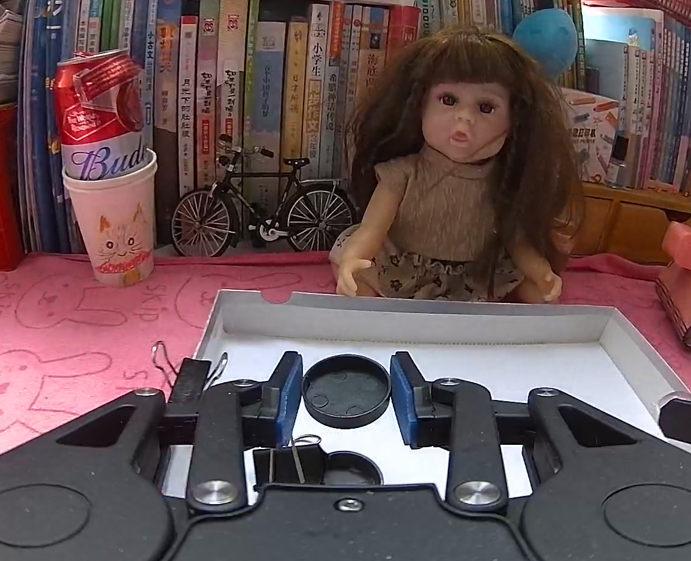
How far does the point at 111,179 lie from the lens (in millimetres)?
280

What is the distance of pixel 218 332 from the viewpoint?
27.3 centimetres

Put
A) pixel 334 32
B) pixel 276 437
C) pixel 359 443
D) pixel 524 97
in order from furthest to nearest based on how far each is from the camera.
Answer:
pixel 334 32, pixel 524 97, pixel 359 443, pixel 276 437

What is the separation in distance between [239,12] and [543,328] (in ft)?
1.19

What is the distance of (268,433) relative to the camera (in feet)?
0.33

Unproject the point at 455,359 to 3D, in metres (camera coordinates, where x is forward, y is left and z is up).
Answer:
(0.296, -0.075, -0.054)

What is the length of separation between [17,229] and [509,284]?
448 mm

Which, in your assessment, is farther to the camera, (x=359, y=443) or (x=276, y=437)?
(x=359, y=443)

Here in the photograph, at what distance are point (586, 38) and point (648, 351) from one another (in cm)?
42.6

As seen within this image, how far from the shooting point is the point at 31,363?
0.784ft

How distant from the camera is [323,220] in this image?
0.41 meters

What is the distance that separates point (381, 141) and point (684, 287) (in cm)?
32.7

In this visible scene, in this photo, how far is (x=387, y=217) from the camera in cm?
34.5

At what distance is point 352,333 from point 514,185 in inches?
6.47

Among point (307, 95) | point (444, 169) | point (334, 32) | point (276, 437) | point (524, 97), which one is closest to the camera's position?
point (276, 437)

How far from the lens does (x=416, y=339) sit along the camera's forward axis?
0.31m

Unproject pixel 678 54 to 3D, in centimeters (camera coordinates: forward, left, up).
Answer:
(40.4, -43.6, 28.6)

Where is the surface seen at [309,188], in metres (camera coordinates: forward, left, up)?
(0.403, 0.033, 0.084)

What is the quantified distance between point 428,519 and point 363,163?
328 millimetres

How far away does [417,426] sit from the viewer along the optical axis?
0.342ft

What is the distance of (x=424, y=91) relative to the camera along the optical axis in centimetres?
30.0

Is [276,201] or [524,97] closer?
[524,97]

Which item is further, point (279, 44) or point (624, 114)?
point (624, 114)
